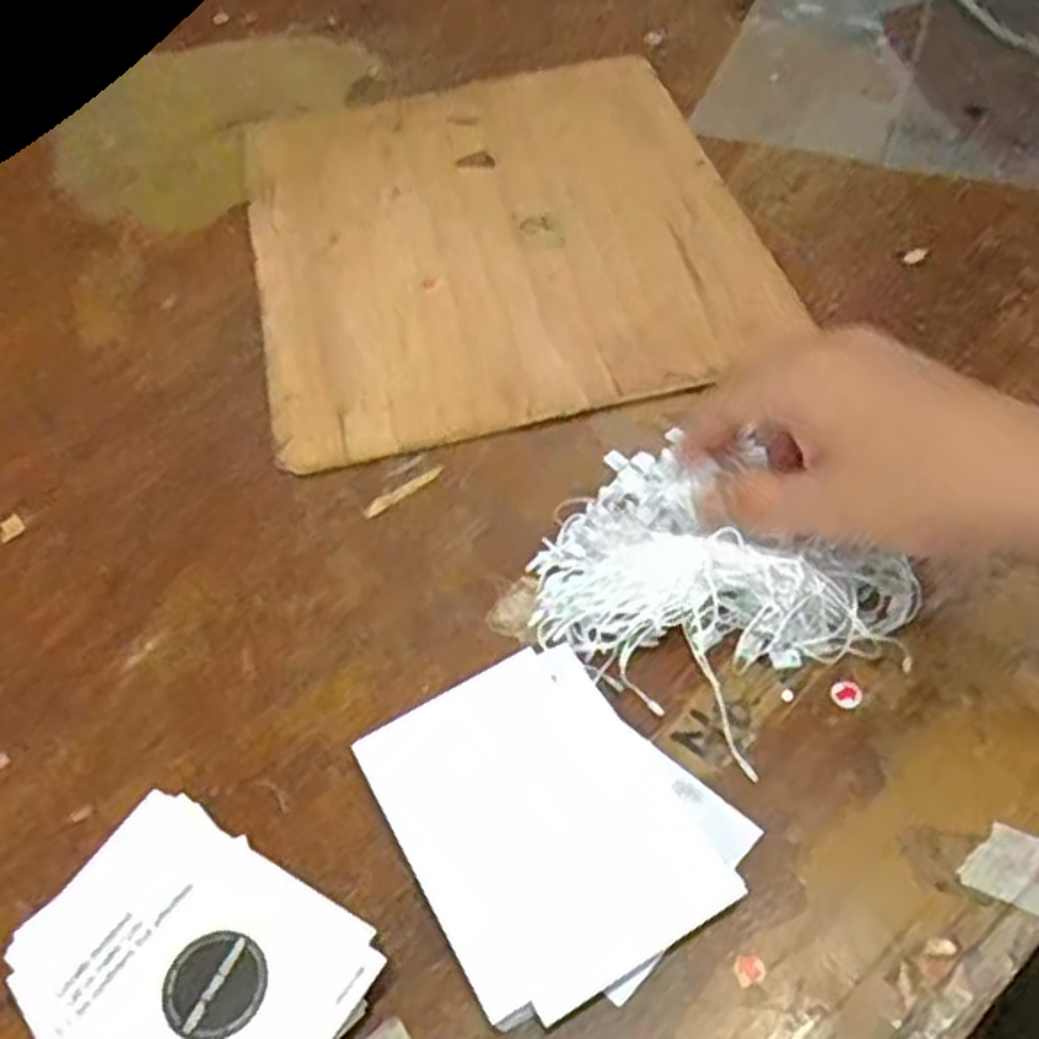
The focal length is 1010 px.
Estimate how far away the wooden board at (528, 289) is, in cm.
52.8
